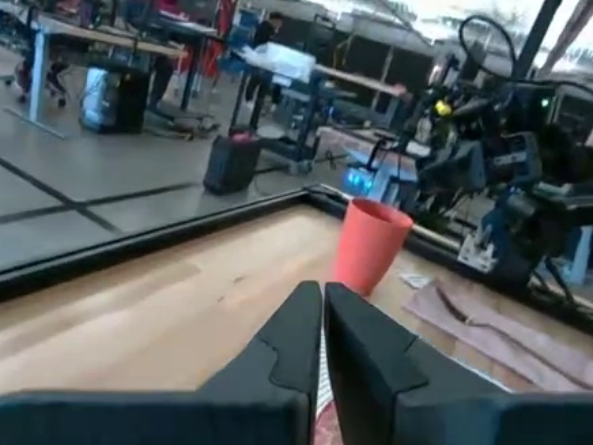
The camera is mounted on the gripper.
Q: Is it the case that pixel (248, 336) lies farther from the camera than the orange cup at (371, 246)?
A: No
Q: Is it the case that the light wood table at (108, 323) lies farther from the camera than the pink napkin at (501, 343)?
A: No
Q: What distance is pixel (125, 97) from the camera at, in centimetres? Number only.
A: 377.4
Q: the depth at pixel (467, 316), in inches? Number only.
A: 22.1
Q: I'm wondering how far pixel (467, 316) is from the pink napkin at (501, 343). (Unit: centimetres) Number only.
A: 5.4
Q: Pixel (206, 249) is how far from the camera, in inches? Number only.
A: 20.8
